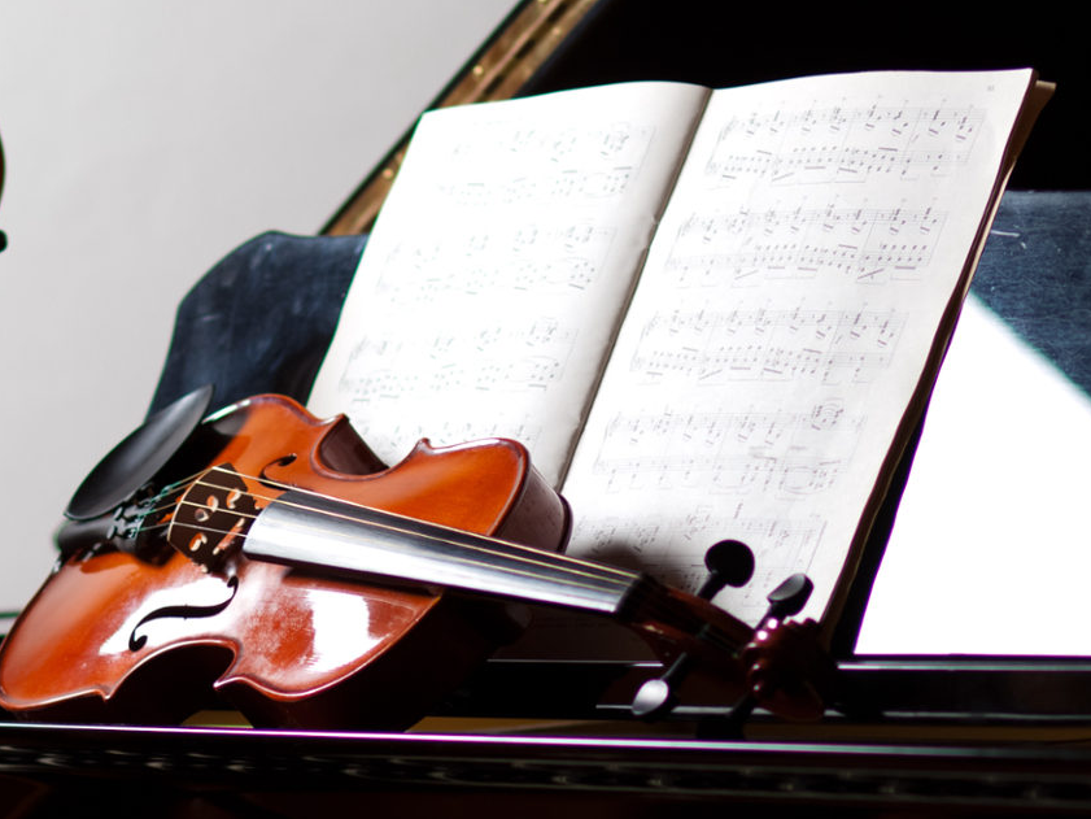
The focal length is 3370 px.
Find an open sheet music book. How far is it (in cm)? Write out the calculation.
Pixel: (681, 303)
Edge pixels: (318, 374), (980, 238)
Size in the image = √((980 − 318)² + (374 − 238)²) = 676 px
Actual size ≈ 38.3 cm
Distance from the camera = focal length × actual size ÷ size in the image = 3370 × 38.3 ÷ 676 = 190.9 cm
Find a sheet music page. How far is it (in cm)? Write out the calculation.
Pixel: (791, 322)
Edge pixels: (649, 569), (928, 75)
Size in the image = √((928 − 649)² + (569 − 75)²) = 567 px
Actual size ≈ 31.3 cm
Distance from the camera = focal length × actual size ÷ size in the image = 3370 × 31.3 ÷ 567 = 186.0 cm
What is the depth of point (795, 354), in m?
1.841
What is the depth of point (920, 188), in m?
1.860
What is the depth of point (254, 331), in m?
2.228
